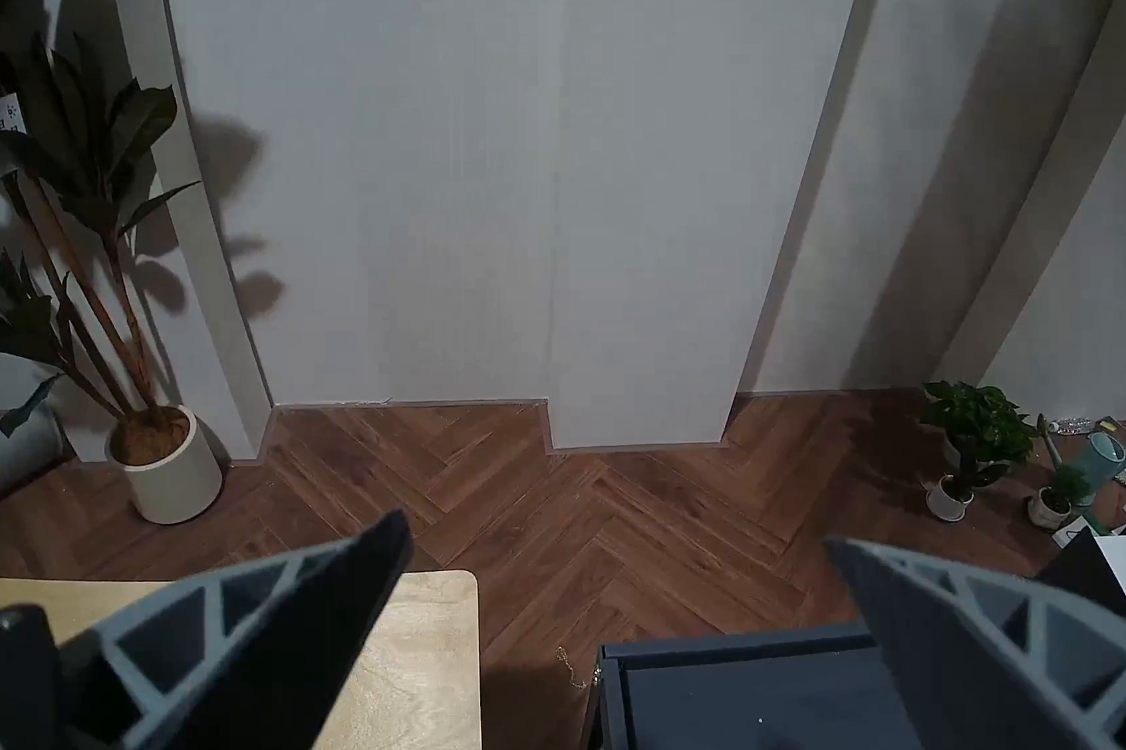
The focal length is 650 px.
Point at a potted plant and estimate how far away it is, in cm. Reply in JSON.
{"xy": [1056, 502], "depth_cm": 173.2}
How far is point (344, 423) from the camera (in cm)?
177.0
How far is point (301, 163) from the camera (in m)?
1.362
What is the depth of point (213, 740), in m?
0.065
